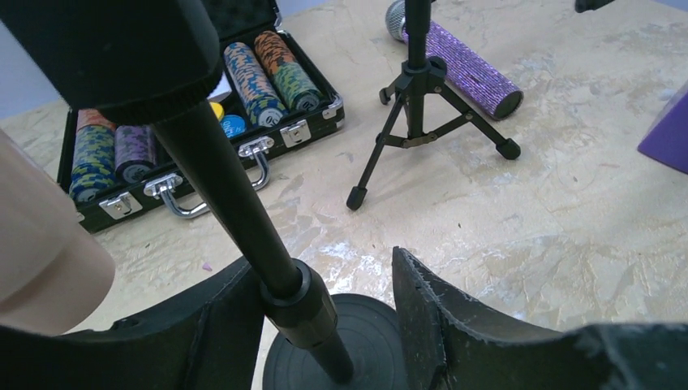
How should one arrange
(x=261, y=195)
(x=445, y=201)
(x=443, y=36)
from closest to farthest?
(x=445, y=201) < (x=261, y=195) < (x=443, y=36)

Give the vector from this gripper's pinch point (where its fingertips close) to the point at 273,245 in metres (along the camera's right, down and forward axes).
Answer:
(-0.013, -0.011, -0.050)

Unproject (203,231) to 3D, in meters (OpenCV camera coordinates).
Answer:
(-0.139, 0.032, 0.329)

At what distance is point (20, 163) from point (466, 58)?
398mm

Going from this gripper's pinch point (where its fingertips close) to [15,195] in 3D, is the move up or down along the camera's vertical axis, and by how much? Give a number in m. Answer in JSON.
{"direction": "up", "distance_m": 0.025}

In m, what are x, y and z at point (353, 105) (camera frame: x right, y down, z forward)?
(0.005, -0.110, 0.416)

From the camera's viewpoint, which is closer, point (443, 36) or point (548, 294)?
point (548, 294)

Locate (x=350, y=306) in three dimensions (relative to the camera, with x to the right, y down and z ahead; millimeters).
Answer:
(1, 79, 252)

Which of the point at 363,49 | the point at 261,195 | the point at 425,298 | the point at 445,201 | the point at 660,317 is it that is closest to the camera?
the point at 425,298

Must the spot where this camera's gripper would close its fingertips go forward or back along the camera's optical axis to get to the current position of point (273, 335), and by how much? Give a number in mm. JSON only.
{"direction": "forward", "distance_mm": 111}

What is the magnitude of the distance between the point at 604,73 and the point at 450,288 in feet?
1.382

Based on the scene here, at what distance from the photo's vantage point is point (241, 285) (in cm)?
10.6

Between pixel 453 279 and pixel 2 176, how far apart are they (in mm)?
258

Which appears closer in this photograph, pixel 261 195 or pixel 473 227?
pixel 473 227

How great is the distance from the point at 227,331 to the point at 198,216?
0.901ft

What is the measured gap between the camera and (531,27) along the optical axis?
0.468 meters

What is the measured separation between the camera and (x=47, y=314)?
7.5cm

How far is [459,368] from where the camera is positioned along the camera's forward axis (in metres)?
0.063

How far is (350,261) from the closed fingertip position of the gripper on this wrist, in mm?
143

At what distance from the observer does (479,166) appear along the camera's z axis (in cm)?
33.1

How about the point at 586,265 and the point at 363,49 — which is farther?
the point at 363,49

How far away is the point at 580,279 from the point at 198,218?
0.331 m

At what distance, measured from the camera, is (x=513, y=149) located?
321 mm

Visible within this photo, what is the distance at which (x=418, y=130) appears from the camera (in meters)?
0.327

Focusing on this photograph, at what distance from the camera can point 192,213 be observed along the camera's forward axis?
0.335 meters

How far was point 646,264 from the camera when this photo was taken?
25.2cm

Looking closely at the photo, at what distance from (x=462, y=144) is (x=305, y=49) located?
29.5cm
